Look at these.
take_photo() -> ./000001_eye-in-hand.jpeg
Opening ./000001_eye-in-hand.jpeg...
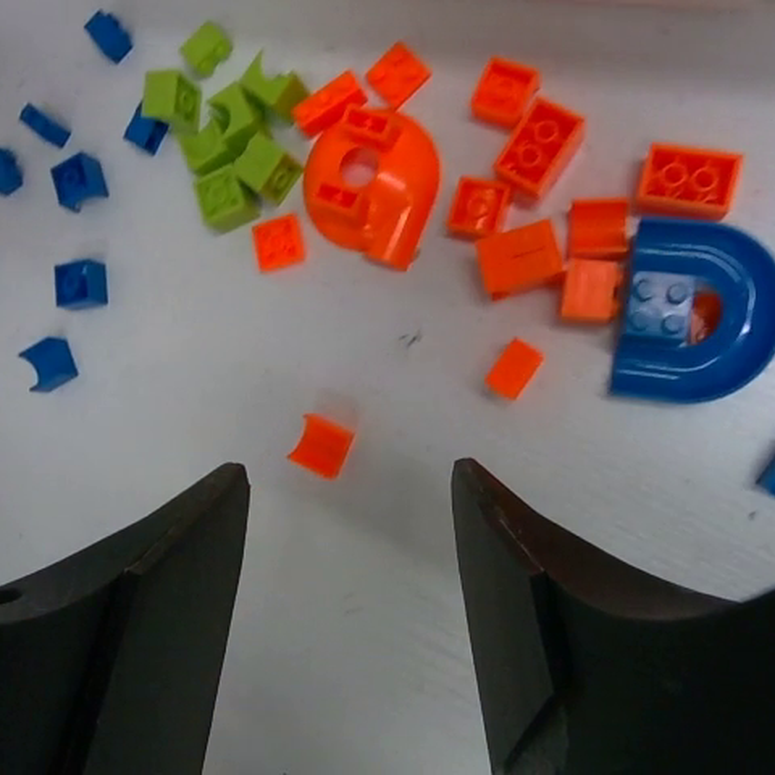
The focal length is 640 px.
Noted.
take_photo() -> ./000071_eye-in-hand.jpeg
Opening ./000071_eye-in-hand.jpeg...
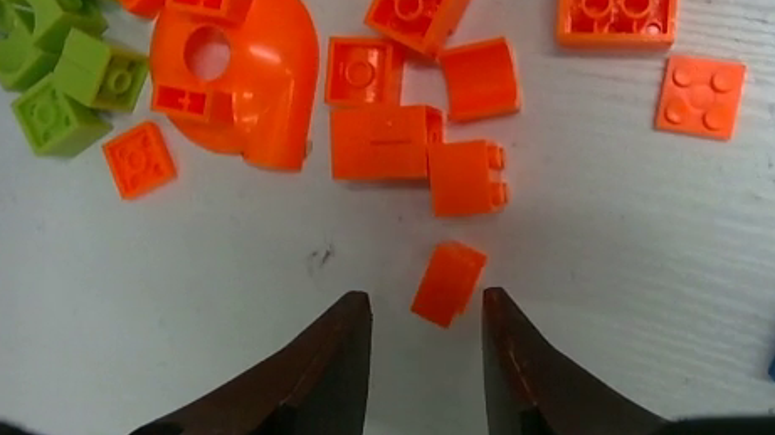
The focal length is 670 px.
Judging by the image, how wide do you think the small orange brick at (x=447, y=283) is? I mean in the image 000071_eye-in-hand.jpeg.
About 1.2 cm across.
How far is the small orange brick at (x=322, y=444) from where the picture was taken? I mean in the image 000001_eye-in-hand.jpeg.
20.6 cm, roughly.
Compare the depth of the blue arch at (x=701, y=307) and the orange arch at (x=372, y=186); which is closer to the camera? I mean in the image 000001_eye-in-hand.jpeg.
That would be the blue arch.
